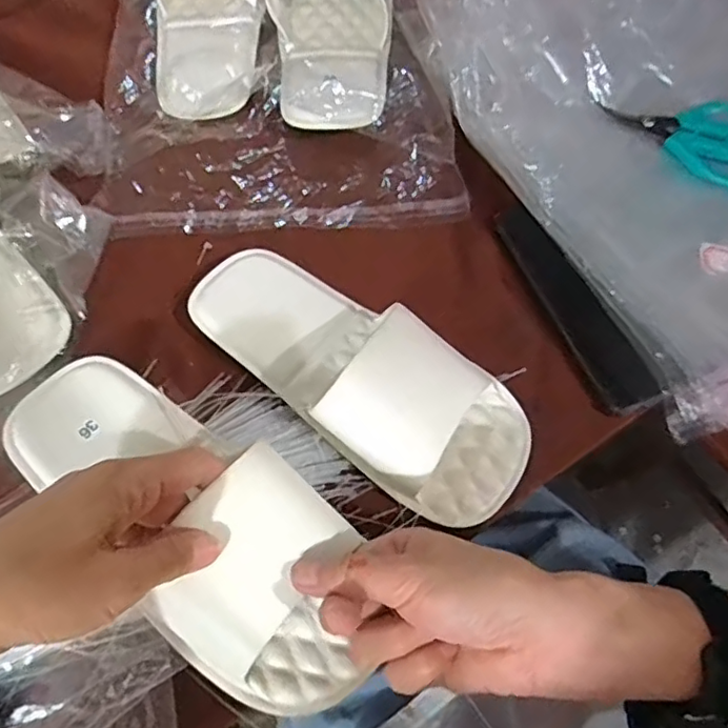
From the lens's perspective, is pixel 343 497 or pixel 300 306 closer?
pixel 343 497

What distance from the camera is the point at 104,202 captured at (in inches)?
17.76

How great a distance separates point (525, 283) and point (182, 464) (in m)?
0.261

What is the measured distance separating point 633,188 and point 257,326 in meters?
0.279

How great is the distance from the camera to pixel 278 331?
15.89 inches

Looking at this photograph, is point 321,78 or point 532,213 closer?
point 532,213

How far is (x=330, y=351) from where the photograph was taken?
1.308ft

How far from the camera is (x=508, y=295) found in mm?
425

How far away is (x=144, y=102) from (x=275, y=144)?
116 millimetres

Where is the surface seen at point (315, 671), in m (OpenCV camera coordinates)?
(-0.024, 0.150, 0.301)

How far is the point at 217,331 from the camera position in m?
0.400

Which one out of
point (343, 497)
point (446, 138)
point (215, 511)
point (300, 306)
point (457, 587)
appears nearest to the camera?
point (457, 587)

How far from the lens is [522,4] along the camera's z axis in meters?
0.449

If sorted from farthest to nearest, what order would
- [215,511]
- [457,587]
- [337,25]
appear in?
1. [337,25]
2. [215,511]
3. [457,587]

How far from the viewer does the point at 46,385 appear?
360 mm

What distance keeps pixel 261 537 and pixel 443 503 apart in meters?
0.109

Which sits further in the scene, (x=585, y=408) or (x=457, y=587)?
(x=585, y=408)

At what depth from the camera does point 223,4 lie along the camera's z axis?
533 millimetres

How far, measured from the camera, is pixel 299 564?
296mm

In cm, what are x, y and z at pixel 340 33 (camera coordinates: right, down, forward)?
(-2.0, -27.6, 52.9)

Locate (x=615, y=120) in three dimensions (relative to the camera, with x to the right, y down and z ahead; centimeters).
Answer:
(19.4, -18.8, 48.5)

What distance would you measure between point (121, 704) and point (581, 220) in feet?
1.254

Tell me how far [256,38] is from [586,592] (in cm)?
48.9
